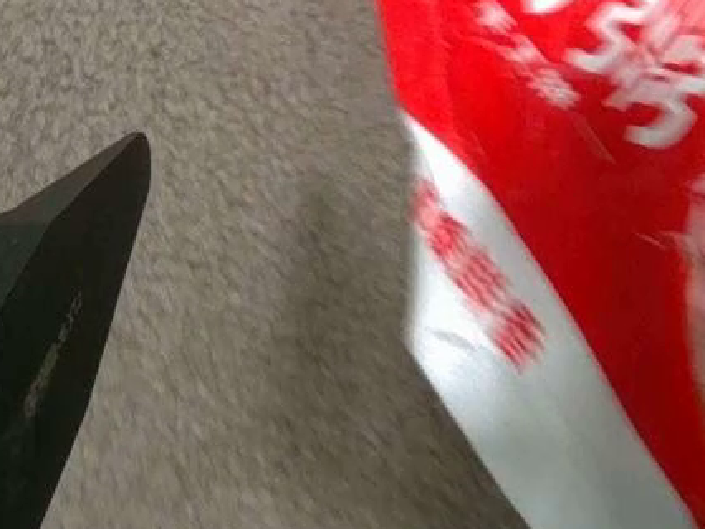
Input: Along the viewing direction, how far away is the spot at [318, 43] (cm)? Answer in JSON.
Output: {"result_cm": 18.8}
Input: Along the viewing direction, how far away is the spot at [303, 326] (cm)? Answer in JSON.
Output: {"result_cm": 18.1}
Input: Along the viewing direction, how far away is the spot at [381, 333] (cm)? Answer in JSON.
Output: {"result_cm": 18.2}
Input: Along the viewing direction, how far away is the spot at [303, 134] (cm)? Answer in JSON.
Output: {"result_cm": 18.6}
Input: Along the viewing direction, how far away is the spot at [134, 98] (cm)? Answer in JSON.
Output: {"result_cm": 18.5}
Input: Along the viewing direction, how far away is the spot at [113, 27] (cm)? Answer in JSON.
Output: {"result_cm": 18.6}
